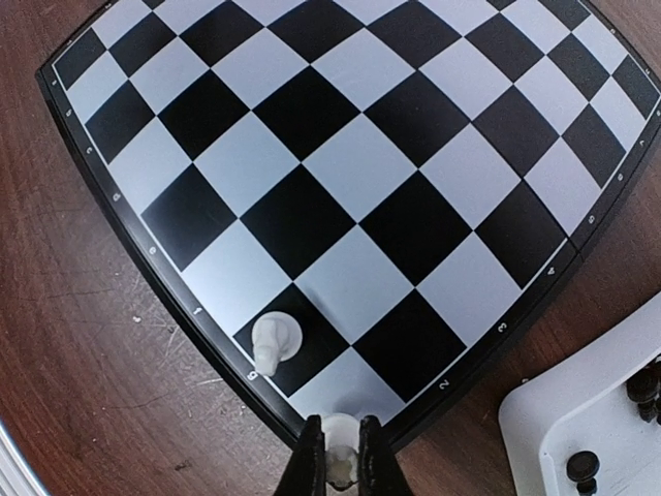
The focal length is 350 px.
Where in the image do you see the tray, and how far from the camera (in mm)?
[578,403], 97 mm

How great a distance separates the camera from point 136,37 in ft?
0.454

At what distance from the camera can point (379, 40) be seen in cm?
13.4

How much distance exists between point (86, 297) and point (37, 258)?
45mm

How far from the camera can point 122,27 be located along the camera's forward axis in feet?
0.458

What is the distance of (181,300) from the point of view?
126 mm

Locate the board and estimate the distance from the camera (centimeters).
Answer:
[341, 155], 13.0 centimeters

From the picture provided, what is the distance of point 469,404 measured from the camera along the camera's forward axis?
136 millimetres

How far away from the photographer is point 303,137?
13.1 cm

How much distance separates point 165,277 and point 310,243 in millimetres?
59

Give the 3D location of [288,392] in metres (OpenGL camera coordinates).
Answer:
(-0.018, -0.055, -0.123)

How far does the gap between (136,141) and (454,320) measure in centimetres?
15.1

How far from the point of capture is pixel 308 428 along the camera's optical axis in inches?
3.27

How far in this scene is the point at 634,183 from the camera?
5.02 inches

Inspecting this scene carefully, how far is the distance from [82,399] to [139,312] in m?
0.067

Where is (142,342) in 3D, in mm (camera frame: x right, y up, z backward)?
(-90, -45, -142)
